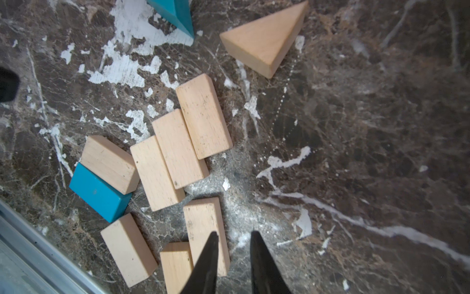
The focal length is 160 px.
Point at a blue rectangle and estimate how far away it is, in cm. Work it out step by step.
Pixel: (105, 199)
Opposite edges: (71, 179), (125, 210)
Size in pixels = sqrt((125 - 71)^2 + (210 - 179)^2) = 62 px
True size ≈ 6.2 cm
Distance from the camera = focal length * true size / size in pixels = 160 * 6.2 / 62 = 16.0 cm
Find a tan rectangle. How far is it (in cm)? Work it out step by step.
Pixel: (123, 238)
Opposite edges: (114, 221), (144, 279)
Size in pixels = sqrt((144 - 114)^2 + (279 - 221)^2) = 65 px
True size ≈ 5.9 cm
Distance from the camera = focal length * true size / size in pixels = 160 * 5.9 / 65 = 14.5 cm
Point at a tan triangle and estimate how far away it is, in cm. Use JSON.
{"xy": [258, 43], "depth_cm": 10.6}
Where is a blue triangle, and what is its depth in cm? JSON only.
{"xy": [177, 14], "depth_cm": 11.8}
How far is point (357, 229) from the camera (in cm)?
12.8
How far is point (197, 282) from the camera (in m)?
0.061
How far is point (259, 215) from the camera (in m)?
0.144
